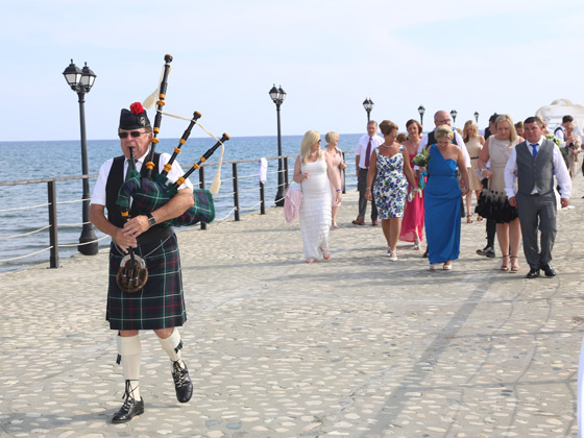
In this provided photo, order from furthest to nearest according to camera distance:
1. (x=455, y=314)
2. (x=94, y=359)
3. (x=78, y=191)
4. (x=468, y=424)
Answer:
(x=78, y=191), (x=455, y=314), (x=94, y=359), (x=468, y=424)

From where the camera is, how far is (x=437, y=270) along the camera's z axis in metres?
10.2

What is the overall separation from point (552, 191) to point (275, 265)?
3572 millimetres

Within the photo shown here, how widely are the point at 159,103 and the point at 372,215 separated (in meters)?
11.2

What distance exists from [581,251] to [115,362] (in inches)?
291

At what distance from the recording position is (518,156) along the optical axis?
9321 millimetres

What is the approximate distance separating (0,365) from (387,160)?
263 inches

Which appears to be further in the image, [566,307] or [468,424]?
[566,307]

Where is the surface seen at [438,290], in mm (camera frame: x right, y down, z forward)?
(1501, 732, 8823)

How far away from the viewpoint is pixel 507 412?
4.76 m

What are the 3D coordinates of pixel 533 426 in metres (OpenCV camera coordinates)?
(1.27, 1.09, 4.52)

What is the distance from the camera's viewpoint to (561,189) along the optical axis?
9363mm

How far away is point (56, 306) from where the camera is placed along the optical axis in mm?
8414

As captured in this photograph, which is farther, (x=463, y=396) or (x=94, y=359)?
(x=94, y=359)

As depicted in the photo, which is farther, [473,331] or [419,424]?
[473,331]

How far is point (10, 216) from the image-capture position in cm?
3277

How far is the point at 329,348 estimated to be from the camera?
637 cm

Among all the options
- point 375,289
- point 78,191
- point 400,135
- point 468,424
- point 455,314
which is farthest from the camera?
point 78,191

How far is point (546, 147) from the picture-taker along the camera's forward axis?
30.4ft

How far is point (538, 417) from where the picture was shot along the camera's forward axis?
4661mm

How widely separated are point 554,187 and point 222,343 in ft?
15.1

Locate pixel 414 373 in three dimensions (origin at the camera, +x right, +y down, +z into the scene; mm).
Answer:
(798, 1009, 5611)

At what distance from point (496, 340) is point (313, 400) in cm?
207
